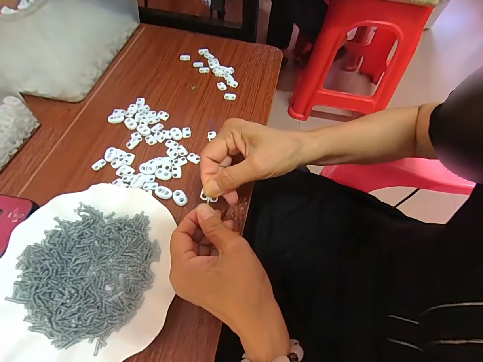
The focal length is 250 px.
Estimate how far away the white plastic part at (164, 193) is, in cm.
32.2
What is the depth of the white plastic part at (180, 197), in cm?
32.1
